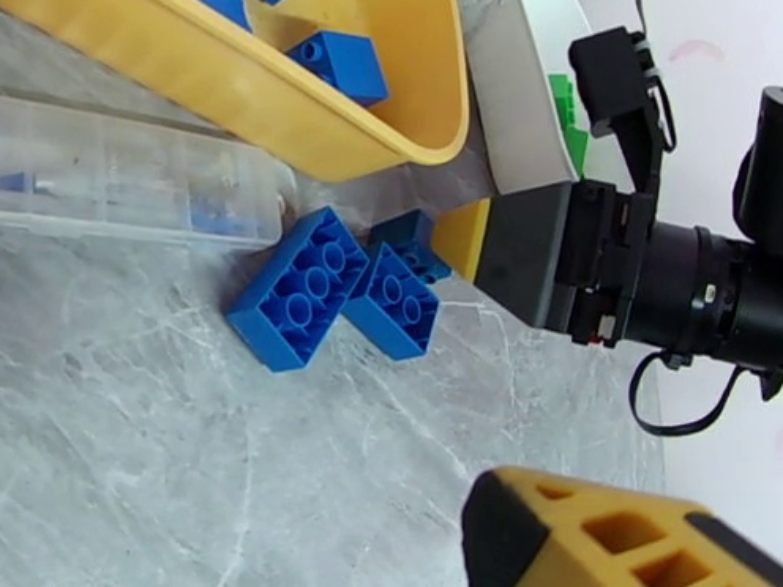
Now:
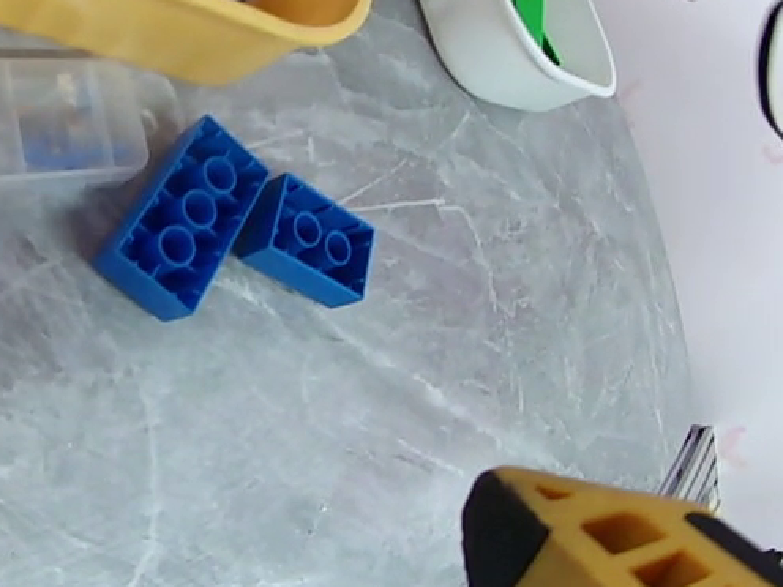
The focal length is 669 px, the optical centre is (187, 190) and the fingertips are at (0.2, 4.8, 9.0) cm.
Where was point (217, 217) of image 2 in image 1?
[329, 291]
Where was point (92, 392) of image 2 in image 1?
[210, 422]
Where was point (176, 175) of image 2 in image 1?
[301, 253]
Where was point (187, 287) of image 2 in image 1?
[301, 346]
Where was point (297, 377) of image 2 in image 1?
[361, 435]
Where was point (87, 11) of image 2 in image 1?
[253, 100]
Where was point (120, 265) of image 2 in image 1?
[254, 319]
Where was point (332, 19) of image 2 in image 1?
[438, 143]
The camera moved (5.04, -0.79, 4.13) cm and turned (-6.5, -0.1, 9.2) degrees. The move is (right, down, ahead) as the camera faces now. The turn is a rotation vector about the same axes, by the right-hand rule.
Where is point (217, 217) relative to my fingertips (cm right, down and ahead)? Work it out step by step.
In image 1: (329, 291)
Lens distortion: small
With the camera's turn undone = (329, 291) rotated by (6.5, 0.1, -9.2) degrees = (337, 191)
Parallax in x = 337 - 217 = 120 px
Pixels from centre = 337 - 187 = 150 px
Depth = (focal length * move right - pixels from centre * move ahead) / parallax = (669 * 5.04 - 150 * 4.13) / 120 = (3371.76 - 619.5) / 120 = 2752.26 / 120 = 22.9 cm
Right of the camera = (x - centre x) * depth / focal length = (217 - 187) * 22.9 / 669 = 1.0 cm
Down from the camera = (y - centre y) * depth / focal length = (217 - 190) * 22.9 / 669 = 0.9 cm
Offset = (right, down, depth) - fingertips = (1.0, 0.9, 22.9) - (0.2, 4.8, 9.0) = (0.8, -3.9, 13.9) cm
If I closed now, would that point be between the fingertips? no
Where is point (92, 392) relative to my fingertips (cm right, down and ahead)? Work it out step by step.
In image 1: (210, 422)
Lens distortion: small
With the camera's turn undone = (210, 422) rotated by (6.5, 0.1, -9.2) degrees = (240, 334)
Parallax in x = 240 - 92 = 148 px
Pixels from centre = 240 - 187 = 53 px
Depth = (focal length * move right - pixels from centre * move ahead) / parallax = (669 * 5.04 - 53 * 4.13) / 148 = (3371.76 - 218.89) / 148 = 3152.87 / 148 = 21.3 cm
Right of the camera ≈ -3.2 cm
Down from the camera ≈ 6.7 cm
Offset = (right, down, depth) - fingertips = (-3.2, 6.7, 21.3) - (0.2, 4.8, 9.0) = (-3.4, 1.9, 12.3) cm
If I closed now, would that point be between the fingertips? no
